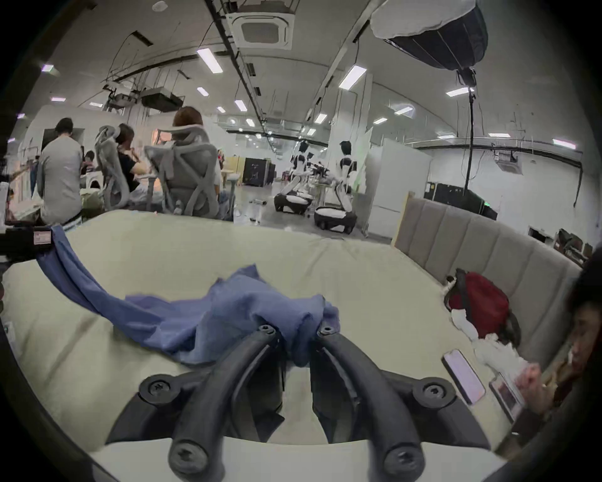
Q1. From where this photo was taken, how far away is the spot at (274, 215)?
A1. Roughly 330 cm

Q2. Depth to the spot at (313, 123), please.
A2. Roughly 629 cm

Q3. What depth would a depth sensor at the camera report for the spot at (220, 198)?
A3. Roughly 131 cm

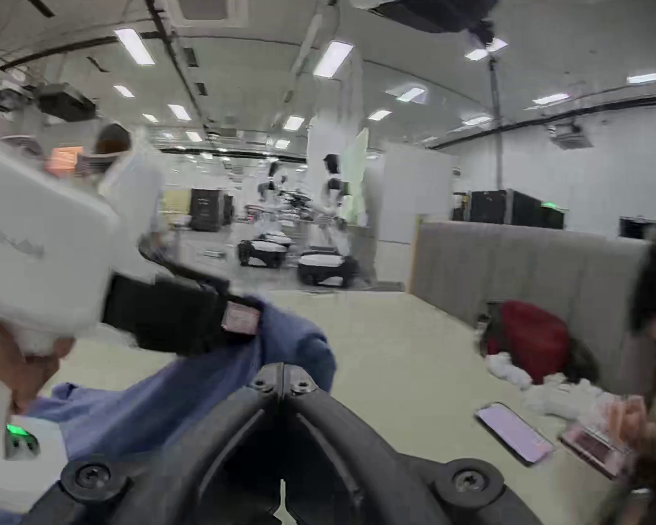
Q4. From where this photo was taken, how far away is the spot at (357, 90)?
A4. Roughly 558 cm

Q5. Depth to the spot at (140, 107), please.
A5. Roughly 549 cm

Q6. What depth would a depth sensor at the camera report for the spot at (191, 122)?
A6. Roughly 663 cm

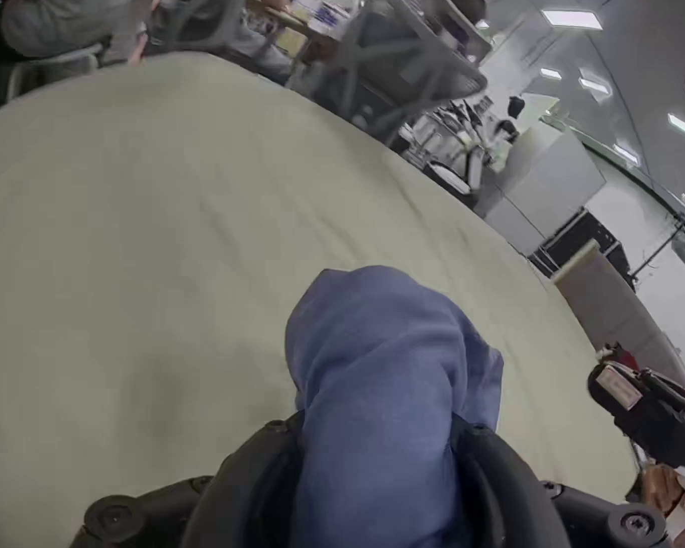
Q7. From where this photo was taken, how far away is the spot at (599, 174)?
A7. Roughly 245 cm

Q8. Depth to the spot at (551, 442), please.
A8. Roughly 29 cm

Q9. What depth would a depth sensor at the camera report for the spot at (171, 149)?
A9. Roughly 28 cm

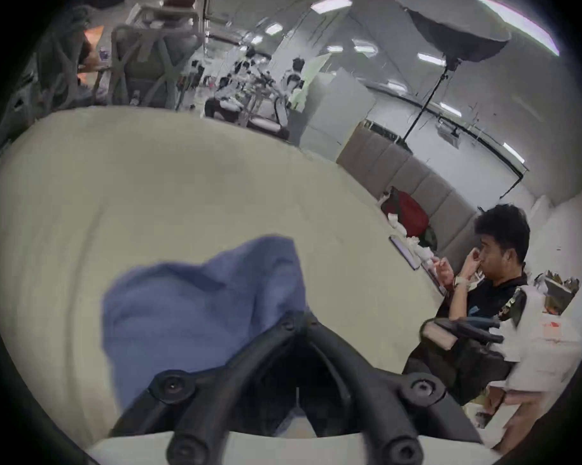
Q10. From where this photo was taken, how far away is the spot at (144, 257)?
A10. Roughly 17 cm

Q11. Depth to the spot at (357, 143), please.
A11. Roughly 111 cm

Q12. What depth would a depth sensor at the camera report for the spot at (295, 113)?
A12. Roughly 312 cm

